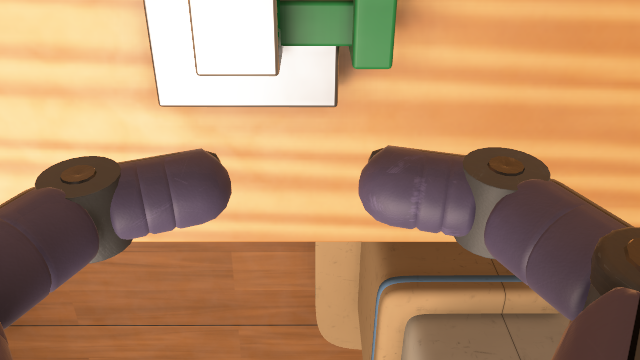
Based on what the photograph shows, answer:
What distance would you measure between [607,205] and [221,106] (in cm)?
24.3

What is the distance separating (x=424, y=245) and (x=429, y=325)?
0.429 ft

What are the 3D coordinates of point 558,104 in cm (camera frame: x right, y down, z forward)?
(13.3, -4.2, 30.6)

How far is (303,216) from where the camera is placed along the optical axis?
1.124ft

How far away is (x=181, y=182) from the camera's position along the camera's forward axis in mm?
111

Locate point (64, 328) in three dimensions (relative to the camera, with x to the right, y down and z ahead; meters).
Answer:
(-0.659, 0.383, 1.417)

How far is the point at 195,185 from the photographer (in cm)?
11.2

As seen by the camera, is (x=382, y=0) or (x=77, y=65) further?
(x=77, y=65)

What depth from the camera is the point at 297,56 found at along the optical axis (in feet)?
0.859

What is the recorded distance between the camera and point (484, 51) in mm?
290

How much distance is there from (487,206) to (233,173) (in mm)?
235

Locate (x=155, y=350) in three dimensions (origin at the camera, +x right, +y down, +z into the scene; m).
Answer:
(-0.438, 0.454, 1.461)

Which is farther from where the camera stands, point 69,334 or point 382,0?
point 69,334

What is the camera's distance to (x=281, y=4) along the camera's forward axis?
9.37 inches

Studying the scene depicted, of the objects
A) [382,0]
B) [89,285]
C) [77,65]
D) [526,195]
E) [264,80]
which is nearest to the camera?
[526,195]

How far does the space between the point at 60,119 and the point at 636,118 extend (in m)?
0.325

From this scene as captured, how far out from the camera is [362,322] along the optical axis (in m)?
1.008

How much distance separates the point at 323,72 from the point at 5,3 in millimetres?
164

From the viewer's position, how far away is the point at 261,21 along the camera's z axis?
0.224 metres

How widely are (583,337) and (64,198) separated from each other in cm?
9.0

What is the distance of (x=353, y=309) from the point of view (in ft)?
3.683

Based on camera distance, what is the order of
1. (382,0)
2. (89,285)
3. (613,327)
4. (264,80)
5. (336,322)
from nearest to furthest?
(613,327), (382,0), (264,80), (336,322), (89,285)
